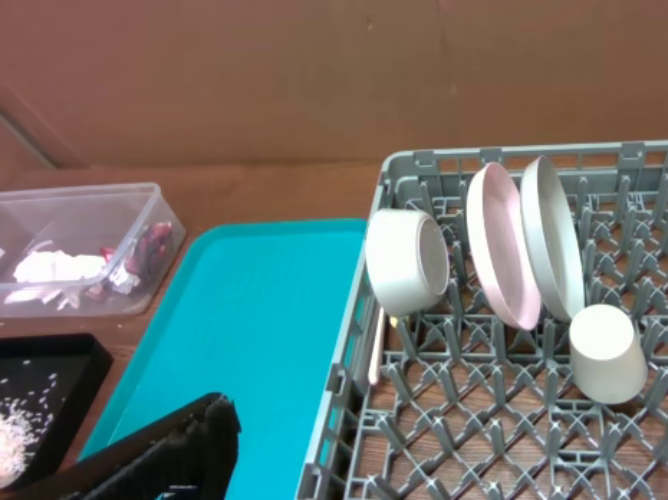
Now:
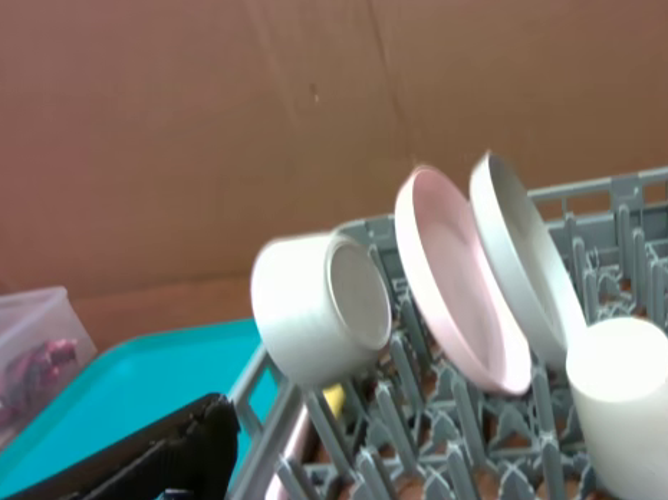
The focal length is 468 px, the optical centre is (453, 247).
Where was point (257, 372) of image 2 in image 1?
[357, 295]
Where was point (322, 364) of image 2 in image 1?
[411, 306]
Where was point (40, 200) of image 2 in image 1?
[97, 80]
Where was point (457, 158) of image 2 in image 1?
[493, 92]
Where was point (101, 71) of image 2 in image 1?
out of view
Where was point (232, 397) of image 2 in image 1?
[347, 316]
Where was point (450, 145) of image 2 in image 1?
[488, 81]
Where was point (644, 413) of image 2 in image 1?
[609, 366]
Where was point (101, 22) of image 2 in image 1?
out of view
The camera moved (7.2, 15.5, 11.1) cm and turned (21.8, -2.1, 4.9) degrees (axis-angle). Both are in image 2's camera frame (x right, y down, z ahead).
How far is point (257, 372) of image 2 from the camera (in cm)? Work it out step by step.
Same point in image 1: (357, 295)
Lens distortion: small
Without the rotation = (357, 295) rotated by (-21.8, 2.1, -4.9) degrees = (377, 500)
Shift in y = 500 - 372 = 128 px
Pixels from centre = 500 - 247 = 253 px
Depth = (focal length × move down - pixels from centre × move ahead) / shift = (468 × 15.5 - 253 × 11.1) / 128 = (7254 - 2808.3) / 128 = 4445.7 / 128 = 34.7 cm
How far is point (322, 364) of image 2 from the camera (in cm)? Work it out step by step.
Same point in image 1: (411, 306)
Lens distortion: small
Without the rotation = (411, 306) rotated by (-21.8, 2.1, -4.9) degrees = (438, 509)
Shift in y = 509 - 364 = 145 px
Pixels from centre = 509 - 247 = 262 px
Depth = (focal length × move down - pixels from centre × move ahead) / shift = (468 × 15.5 - 262 × 11.1) / 145 = (7254 - 2908.2) / 145 = 4345.8 / 145 = 30.0 cm
